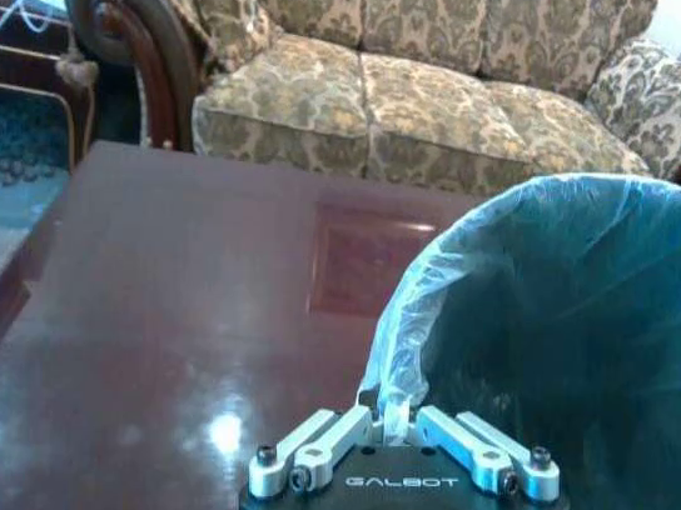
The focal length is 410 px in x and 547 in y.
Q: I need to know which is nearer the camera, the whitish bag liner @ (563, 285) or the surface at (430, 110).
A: whitish bag liner @ (563, 285)
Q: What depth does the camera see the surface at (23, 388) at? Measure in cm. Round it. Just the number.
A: 47
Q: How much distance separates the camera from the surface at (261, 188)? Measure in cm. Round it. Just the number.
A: 81
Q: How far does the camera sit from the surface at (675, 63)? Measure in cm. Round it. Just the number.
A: 149
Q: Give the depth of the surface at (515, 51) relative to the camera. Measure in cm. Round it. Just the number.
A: 165
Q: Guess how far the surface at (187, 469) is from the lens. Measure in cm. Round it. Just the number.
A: 43
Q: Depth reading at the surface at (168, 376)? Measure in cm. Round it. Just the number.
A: 50
